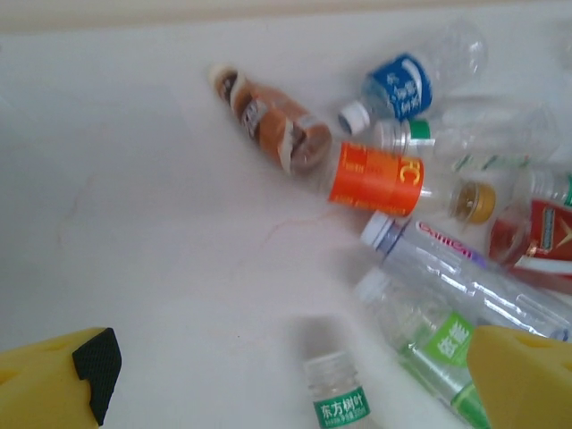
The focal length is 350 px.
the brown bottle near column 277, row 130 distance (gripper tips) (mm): 259
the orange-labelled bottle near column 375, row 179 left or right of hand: right
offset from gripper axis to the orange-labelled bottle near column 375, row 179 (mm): 73 to the right / 31 down
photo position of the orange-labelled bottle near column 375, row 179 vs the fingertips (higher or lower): higher
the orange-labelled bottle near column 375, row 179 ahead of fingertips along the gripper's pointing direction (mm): 216
